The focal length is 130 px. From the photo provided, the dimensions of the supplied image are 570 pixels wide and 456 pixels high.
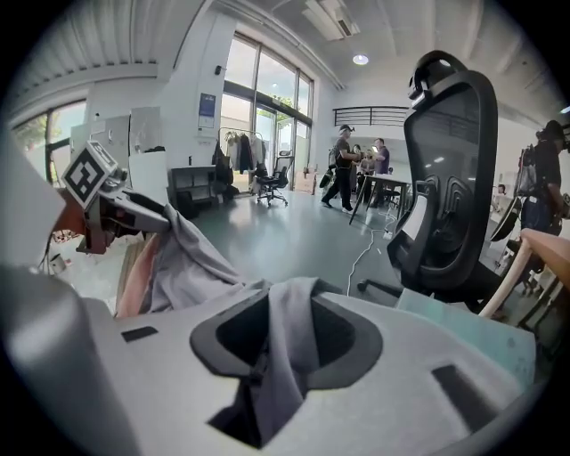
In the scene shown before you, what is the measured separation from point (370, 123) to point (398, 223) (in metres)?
5.597

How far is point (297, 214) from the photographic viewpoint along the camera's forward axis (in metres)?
2.236

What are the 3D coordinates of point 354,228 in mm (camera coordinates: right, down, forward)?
(920, 63, 1751)

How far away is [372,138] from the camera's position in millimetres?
4050

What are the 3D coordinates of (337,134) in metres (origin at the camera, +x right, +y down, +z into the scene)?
(2.021, -3.690, 4.716)

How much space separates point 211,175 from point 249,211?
105.0 cm

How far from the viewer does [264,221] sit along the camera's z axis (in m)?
1.862

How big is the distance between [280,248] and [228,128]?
270.7 centimetres

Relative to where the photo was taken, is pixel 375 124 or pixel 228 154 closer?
pixel 228 154

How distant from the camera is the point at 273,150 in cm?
368.4

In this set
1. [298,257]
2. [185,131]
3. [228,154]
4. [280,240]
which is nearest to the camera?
[298,257]

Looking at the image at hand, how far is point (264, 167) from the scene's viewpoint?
2877mm

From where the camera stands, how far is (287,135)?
12.637 feet

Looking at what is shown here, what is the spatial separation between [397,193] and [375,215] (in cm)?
194.9

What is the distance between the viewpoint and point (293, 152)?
4.228 m

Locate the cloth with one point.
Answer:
(192,263)

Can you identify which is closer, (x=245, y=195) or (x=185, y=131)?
(x=185, y=131)

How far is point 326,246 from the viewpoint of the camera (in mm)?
1295
